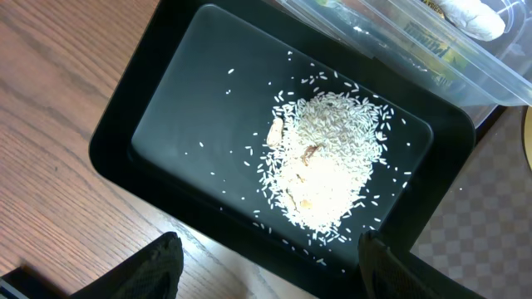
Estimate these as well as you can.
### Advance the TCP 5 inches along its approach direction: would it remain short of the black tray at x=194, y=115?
yes

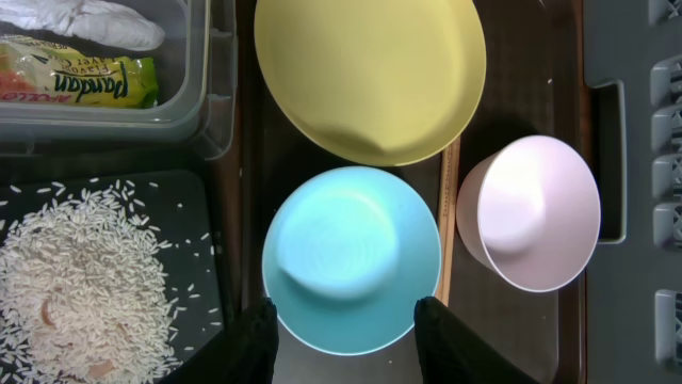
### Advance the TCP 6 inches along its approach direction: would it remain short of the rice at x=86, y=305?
no

